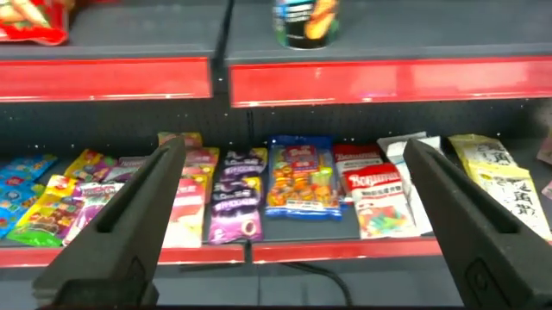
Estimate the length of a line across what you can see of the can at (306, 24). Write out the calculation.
Physical span ≈ 6.1 cm
Edges: (274, 24), (338, 24)
Span in the image = 338 − 274 = 64 px
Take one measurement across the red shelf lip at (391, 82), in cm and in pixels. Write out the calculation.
Physical span ≈ 3.9 cm
Edges: (390, 60), (392, 101)
Span in the image = √((392 − 390)² + (101 − 60)²) = 41 px
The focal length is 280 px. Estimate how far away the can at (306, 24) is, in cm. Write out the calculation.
Depth = focal length × physical span / span in the image = 280 × 6.1 / 64 = 26.7 cm
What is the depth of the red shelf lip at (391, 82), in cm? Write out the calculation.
Depth = focal length × physical span / span in the image = 280 × 3.9 / 41 = 26.6 cm
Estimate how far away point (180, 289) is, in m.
0.89
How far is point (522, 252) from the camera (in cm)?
7.1
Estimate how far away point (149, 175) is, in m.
0.10
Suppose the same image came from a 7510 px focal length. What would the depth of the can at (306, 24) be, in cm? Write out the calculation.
Depth = focal length × physical span / span in the image = 7510 × 6.1 / 64 = 715.8 cm
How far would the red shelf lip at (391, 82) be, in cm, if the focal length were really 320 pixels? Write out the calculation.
Depth = focal length × physical span / span in the image = 320 × 3.9 / 41 = 30.4 cm
